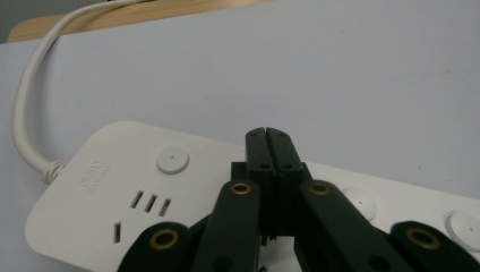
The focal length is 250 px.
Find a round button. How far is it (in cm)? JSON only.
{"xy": [172, 159], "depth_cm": 11.2}
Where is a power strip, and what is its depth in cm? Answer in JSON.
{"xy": [113, 192], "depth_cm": 10.4}
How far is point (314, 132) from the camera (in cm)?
16.8
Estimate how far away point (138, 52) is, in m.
0.22
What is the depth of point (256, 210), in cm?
6.1
